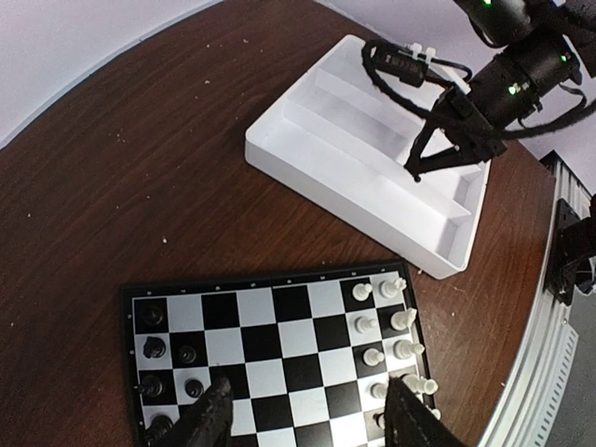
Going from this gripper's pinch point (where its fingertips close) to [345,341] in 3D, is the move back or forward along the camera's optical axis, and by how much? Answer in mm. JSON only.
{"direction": "forward", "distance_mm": 179}

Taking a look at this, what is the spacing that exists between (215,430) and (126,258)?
251 millimetres

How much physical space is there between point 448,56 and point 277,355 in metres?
0.599

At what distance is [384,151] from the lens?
15.02 inches

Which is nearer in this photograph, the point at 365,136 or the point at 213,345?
the point at 213,345

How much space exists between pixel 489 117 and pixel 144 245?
1.129 ft

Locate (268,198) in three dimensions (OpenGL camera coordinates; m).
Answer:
(-0.039, 0.036, -0.328)

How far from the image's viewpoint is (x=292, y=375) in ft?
0.825

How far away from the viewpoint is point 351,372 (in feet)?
0.858

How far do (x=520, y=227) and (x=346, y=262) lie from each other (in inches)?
11.51

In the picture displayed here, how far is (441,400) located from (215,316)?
0.818 ft

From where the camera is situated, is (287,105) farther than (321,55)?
No

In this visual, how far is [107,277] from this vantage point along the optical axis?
262 millimetres

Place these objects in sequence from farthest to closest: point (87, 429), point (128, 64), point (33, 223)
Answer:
point (128, 64)
point (33, 223)
point (87, 429)

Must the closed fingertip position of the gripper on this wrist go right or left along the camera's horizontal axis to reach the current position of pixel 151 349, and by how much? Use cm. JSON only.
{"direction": "left", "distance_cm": 12.7}

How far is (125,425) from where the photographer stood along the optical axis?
0.216 metres

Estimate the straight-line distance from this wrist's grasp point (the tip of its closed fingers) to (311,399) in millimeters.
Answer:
179

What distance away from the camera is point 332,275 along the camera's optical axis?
0.963 ft

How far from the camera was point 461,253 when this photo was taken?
31.2 cm

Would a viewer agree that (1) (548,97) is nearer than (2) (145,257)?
No

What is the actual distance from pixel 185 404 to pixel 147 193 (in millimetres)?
212

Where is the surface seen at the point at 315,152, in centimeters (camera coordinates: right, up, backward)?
(1.1, 9.4, -35.8)

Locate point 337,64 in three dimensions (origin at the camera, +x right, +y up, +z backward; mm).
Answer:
(48, 254, -428)

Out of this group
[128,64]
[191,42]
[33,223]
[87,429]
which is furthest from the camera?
[191,42]

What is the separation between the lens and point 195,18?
0.427m

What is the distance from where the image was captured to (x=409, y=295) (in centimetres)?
30.1

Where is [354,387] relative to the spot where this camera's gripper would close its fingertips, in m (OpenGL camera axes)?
(0.042, -0.086, -0.164)
